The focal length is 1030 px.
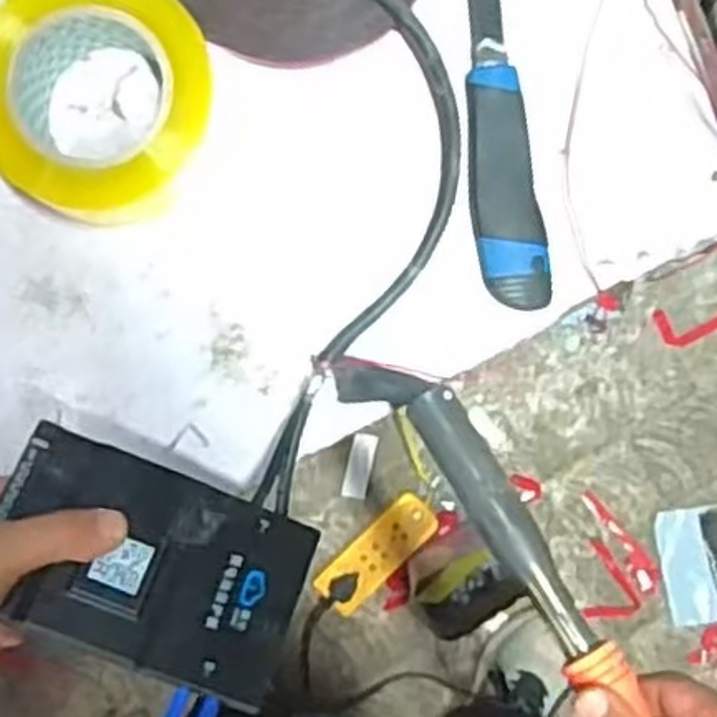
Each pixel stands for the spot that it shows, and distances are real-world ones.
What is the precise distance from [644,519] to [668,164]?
0.803 m

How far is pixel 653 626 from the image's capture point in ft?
4.239

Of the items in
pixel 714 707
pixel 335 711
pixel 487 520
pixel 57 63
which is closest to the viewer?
pixel 714 707

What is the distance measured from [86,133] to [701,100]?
35.5 cm

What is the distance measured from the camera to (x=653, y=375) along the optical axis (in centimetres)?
132.5

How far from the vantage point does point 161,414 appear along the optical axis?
597 millimetres

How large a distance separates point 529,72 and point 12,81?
28.4cm

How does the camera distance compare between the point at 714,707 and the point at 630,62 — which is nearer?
the point at 714,707

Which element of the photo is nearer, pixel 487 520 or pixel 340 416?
pixel 487 520

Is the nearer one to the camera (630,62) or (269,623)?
(269,623)

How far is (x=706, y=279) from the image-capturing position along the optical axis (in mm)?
1335

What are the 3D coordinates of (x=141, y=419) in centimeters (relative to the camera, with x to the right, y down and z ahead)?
(-12.5, 3.6, 59.9)

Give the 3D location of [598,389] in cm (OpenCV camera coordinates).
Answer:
(31.1, 4.2, 132.7)

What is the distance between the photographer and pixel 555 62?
1.943 feet

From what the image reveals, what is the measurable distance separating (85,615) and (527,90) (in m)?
0.374

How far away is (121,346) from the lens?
602mm

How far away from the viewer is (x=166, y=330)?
600 mm

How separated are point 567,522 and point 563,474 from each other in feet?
0.202

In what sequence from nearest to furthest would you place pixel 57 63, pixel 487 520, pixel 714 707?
1. pixel 714 707
2. pixel 487 520
3. pixel 57 63

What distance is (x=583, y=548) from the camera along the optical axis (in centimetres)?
130.8

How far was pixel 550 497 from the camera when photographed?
4.285ft

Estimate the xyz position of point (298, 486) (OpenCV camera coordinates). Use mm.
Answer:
(-75, 162, 1304)

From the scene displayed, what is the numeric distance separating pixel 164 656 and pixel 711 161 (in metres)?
0.412
